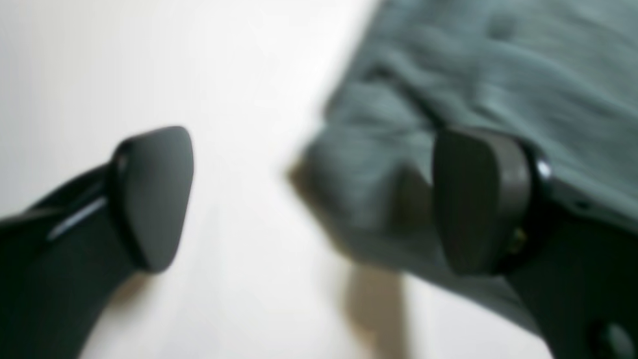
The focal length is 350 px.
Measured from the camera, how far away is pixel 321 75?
0.160 meters

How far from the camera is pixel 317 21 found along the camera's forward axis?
16.6 centimetres

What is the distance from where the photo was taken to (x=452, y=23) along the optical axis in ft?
0.505

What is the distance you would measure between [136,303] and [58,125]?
8.2 cm

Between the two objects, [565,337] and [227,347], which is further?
[227,347]

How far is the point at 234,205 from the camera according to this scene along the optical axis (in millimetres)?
144

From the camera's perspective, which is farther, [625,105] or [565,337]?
[625,105]

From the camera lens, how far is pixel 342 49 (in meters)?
0.163

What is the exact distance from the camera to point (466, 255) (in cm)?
8.2

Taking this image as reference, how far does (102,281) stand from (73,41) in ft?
0.443

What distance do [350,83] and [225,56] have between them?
0.192 ft

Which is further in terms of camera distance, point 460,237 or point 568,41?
point 568,41

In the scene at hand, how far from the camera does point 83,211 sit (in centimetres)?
6.3

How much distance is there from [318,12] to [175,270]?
0.431 ft

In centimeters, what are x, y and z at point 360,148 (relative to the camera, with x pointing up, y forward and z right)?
(1.2, 13.7, 1.6)

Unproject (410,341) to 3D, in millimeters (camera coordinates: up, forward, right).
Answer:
(-62, 138, 35)

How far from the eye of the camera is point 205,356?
131 mm

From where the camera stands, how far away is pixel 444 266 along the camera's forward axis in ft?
0.466

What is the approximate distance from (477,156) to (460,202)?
0.013 meters

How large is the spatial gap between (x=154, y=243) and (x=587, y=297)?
8.7 centimetres

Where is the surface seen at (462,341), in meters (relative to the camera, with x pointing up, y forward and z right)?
(-0.063, 0.139, 0.056)
